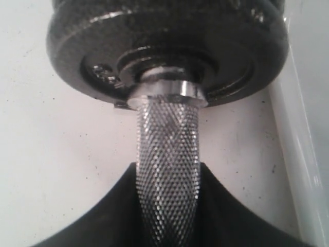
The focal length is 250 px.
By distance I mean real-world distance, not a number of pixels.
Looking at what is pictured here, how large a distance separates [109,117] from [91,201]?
0.054 metres

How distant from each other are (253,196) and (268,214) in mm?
12

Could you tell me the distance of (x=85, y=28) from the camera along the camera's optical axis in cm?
7.0

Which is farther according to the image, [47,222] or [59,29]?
[47,222]

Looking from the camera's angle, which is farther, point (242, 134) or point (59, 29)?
point (242, 134)

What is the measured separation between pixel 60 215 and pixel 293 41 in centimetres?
18.7

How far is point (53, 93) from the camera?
181mm

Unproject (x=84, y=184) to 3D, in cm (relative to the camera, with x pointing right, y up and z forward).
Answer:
(-5.1, -4.6, 16.3)

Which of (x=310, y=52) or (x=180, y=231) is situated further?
(x=310, y=52)

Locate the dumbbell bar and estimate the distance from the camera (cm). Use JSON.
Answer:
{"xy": [167, 155], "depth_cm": 8.4}

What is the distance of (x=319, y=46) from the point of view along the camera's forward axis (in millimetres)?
165

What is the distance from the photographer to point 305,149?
0.152 m

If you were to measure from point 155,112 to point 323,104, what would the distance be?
123 millimetres

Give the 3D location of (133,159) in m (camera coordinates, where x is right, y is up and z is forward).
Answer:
(-0.019, -0.030, 0.162)

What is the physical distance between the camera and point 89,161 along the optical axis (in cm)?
16.6

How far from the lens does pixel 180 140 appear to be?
0.085 m

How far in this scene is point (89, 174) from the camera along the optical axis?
164 mm

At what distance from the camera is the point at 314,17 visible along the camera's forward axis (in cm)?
16.9

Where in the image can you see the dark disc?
(66,36)
